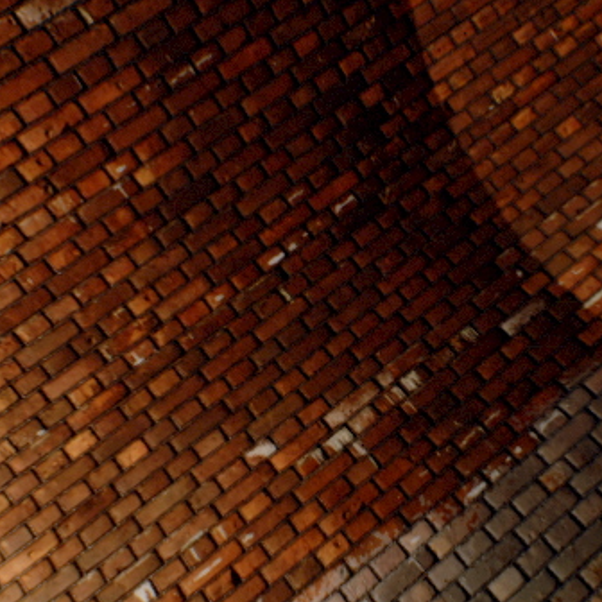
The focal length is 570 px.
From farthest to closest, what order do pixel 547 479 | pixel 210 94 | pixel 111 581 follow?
pixel 210 94
pixel 111 581
pixel 547 479

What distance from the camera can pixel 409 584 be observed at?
2.19 meters

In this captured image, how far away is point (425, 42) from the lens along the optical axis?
3207mm

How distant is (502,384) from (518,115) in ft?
5.04

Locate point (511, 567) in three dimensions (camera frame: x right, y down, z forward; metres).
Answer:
(0.85, 1.08, 2.14)

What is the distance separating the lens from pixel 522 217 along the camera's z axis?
117 inches

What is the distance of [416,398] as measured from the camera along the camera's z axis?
2.61 meters

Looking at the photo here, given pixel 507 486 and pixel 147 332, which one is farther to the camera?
pixel 147 332

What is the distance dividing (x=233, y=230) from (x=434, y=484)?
157 centimetres

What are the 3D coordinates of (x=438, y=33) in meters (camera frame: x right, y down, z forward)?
(0.74, -1.39, 3.22)

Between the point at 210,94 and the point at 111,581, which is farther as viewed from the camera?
the point at 210,94

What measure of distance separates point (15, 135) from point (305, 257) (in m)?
1.37

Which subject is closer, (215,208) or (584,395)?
(584,395)

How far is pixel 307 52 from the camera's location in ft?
10.1

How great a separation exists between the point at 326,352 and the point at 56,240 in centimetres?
135

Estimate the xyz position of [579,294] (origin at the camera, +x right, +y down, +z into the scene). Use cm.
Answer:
(136, -2, 271)

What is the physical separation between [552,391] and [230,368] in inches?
59.7

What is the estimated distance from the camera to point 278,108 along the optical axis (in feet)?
9.99

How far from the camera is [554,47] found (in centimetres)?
330

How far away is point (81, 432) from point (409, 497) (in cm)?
155

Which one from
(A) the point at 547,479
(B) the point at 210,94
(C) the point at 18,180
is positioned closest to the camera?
(A) the point at 547,479

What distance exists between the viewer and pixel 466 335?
8.91ft

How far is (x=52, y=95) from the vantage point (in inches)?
110
